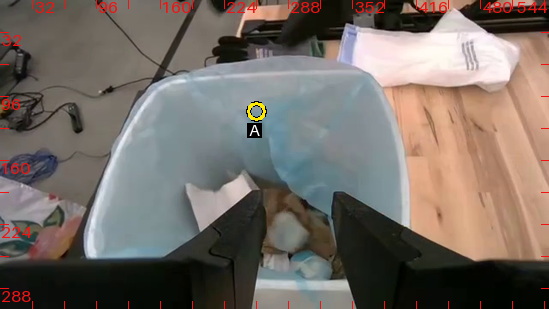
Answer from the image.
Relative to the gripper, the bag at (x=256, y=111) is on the left.
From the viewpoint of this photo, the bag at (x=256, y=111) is 28 cm away.
